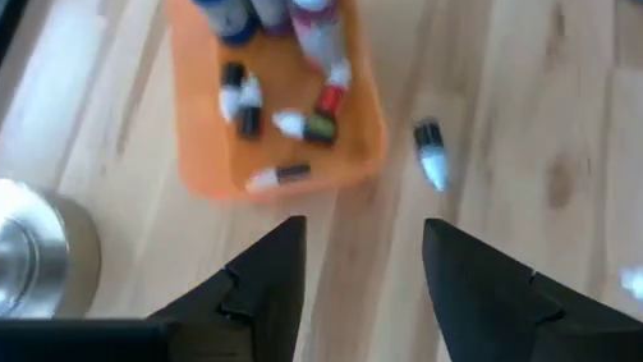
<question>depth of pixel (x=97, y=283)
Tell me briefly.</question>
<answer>Around 318 millimetres.</answer>
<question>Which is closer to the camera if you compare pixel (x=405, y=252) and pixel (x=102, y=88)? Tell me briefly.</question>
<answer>Pixel (x=405, y=252).</answer>
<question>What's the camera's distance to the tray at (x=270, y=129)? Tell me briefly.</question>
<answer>Close to 325 millimetres.</answer>
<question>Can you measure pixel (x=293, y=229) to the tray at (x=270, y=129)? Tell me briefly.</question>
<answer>Approximately 237 millimetres.</answer>
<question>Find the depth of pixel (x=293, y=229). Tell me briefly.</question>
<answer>Estimated at 96 millimetres.</answer>
